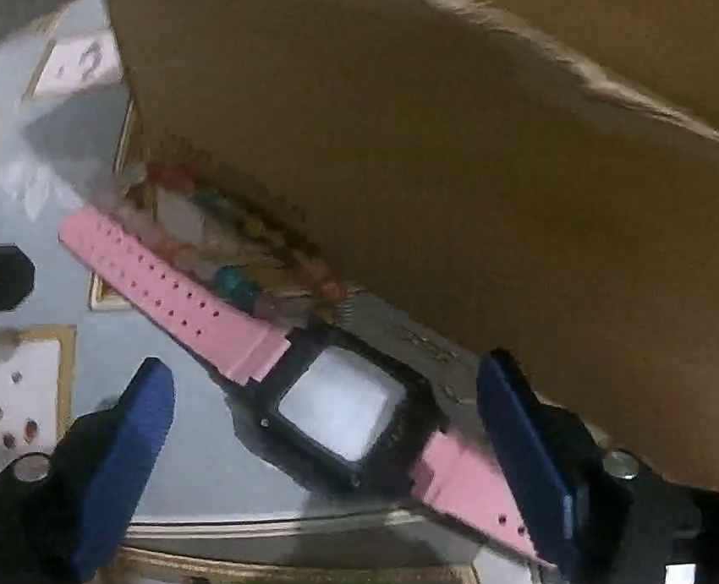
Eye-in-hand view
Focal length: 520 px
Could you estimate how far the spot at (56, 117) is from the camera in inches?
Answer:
roughly 8.6 inches
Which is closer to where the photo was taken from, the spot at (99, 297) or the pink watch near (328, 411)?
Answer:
the pink watch near (328, 411)
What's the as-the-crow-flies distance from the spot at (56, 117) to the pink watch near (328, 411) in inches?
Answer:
roughly 8.0 inches
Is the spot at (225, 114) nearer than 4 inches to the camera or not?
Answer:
nope
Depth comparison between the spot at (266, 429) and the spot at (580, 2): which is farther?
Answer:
the spot at (580, 2)
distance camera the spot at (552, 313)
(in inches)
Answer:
roughly 5.2 inches
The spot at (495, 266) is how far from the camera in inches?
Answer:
roughly 5.2 inches
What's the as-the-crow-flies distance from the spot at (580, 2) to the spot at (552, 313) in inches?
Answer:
roughly 7.0 inches
